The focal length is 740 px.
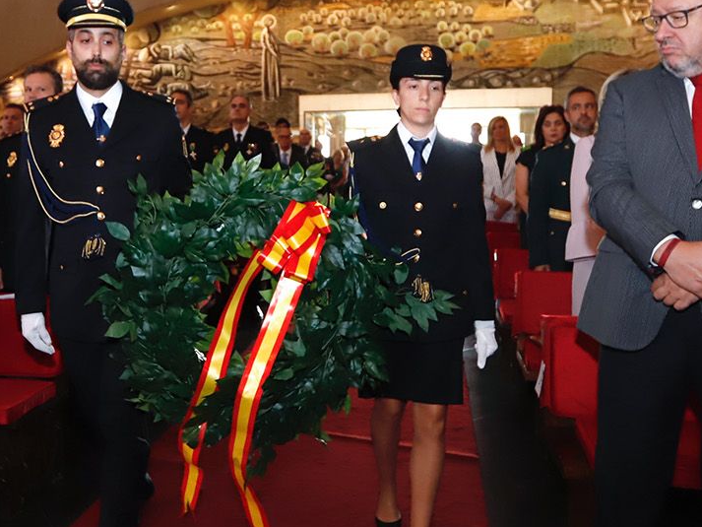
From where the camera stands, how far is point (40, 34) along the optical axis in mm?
17522

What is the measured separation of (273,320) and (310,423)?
41 cm

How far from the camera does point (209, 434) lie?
2069 millimetres

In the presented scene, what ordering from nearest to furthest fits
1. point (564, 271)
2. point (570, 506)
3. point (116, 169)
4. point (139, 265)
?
point (139, 265) < point (116, 169) < point (570, 506) < point (564, 271)

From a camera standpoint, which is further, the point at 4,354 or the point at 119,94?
the point at 4,354

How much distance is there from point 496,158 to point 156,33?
12394 mm

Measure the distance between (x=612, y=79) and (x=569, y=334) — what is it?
2.97 feet

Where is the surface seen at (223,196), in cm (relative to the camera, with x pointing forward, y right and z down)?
(204, -36, -19)

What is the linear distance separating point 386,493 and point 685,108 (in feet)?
5.75

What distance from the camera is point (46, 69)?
4.26m

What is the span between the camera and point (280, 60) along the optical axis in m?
17.9

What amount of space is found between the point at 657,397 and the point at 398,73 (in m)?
1.28

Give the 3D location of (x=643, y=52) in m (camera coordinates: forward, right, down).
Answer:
(17.22, 6.41, -4.73)

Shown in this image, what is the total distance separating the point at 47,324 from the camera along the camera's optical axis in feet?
8.24

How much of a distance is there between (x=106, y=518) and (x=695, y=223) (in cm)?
195

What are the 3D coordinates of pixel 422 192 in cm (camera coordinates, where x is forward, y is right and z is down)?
(254, 23, -24)

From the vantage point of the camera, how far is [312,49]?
17899 mm

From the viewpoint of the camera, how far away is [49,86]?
4.36 m

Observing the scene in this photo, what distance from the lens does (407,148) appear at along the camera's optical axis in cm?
259

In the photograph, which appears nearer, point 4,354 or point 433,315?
point 433,315

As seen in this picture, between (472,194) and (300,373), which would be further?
(472,194)

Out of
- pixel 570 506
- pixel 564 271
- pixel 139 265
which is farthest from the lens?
pixel 564 271

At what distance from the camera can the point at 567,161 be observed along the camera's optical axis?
4.91 metres
